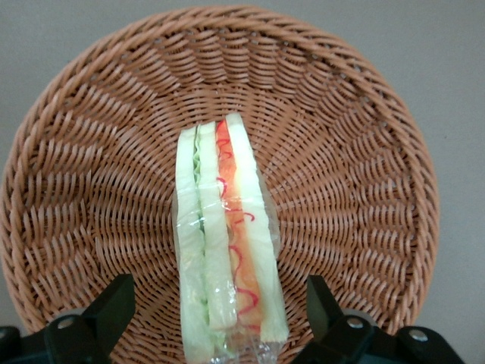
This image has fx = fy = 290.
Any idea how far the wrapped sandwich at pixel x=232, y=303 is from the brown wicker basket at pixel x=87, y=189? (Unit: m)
Approximately 0.159 m.
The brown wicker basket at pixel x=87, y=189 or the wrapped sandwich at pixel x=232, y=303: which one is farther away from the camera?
The farther one is the brown wicker basket.
